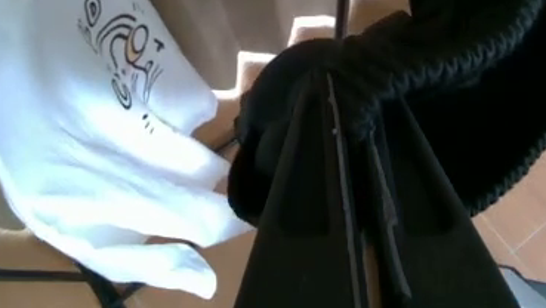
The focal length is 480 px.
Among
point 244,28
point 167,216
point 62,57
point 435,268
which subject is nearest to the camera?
point 435,268

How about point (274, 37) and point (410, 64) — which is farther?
point (274, 37)

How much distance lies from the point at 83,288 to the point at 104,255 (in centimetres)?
98.7

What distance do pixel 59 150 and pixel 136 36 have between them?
322 millimetres

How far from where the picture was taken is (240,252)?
49.32 inches

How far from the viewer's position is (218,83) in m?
1.25

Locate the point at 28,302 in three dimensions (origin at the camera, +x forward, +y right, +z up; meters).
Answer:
(1.270, -0.593, -0.361)

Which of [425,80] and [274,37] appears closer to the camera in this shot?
[425,80]

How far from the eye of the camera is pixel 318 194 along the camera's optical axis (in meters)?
0.09

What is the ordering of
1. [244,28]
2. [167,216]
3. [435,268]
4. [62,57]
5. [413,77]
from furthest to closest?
1. [244,28]
2. [167,216]
3. [62,57]
4. [413,77]
5. [435,268]

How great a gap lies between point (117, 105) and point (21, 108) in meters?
0.17

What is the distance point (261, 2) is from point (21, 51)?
2.619ft

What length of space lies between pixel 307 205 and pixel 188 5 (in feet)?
2.71

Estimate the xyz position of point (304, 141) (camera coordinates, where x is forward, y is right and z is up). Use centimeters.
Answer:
(10.3, 0.7, 0.3)

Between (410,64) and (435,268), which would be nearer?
(435,268)

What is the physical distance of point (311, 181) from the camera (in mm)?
94

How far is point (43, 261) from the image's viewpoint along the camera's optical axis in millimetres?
1295

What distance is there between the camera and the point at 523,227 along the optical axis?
3.911 ft

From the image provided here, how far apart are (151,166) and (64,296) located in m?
0.86

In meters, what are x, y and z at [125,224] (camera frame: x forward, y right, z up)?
(0.401, -0.116, -0.054)

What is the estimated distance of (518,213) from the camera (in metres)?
1.20

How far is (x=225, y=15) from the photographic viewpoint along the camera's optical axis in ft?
3.69

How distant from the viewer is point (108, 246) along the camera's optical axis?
384 mm
